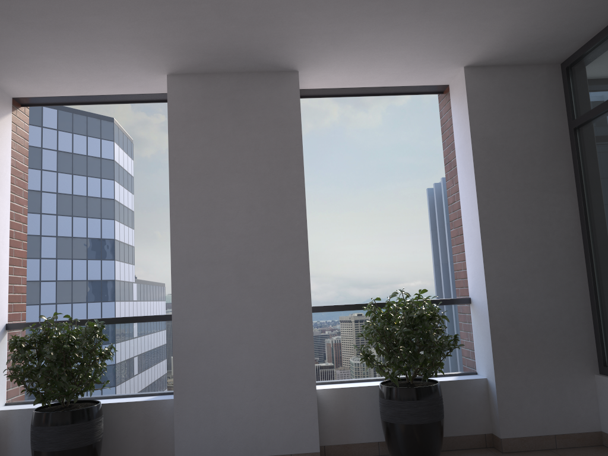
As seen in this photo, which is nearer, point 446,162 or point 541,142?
point 541,142

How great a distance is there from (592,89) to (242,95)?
2572mm

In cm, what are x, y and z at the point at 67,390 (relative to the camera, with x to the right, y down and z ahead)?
(-152, 105, 339)

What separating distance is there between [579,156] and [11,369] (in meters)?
4.29

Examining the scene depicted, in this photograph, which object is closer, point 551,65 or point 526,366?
point 526,366

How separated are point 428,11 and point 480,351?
2.50 meters

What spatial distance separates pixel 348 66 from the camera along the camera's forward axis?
13.2 ft

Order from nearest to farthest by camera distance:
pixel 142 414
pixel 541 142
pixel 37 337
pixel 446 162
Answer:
pixel 37 337, pixel 142 414, pixel 541 142, pixel 446 162

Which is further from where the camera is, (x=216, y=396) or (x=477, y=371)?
(x=477, y=371)

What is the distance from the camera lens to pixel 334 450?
3.83m

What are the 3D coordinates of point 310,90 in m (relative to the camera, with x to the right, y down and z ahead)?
(0.05, -1.16, 4.43)

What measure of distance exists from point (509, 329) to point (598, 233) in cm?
95

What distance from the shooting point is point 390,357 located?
138 inches

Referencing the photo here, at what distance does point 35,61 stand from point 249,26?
155 centimetres

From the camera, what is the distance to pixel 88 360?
11.7 feet

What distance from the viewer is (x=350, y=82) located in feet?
14.1

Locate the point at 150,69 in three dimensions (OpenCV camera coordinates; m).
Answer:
(-1.13, -1.17, 3.88)

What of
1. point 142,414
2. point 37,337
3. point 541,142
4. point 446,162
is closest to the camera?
point 37,337

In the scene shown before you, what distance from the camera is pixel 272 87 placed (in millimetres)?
4021

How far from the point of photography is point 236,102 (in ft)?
13.1

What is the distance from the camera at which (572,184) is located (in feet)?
13.3

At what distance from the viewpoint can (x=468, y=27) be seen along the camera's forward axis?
351cm

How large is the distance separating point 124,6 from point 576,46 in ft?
10.4
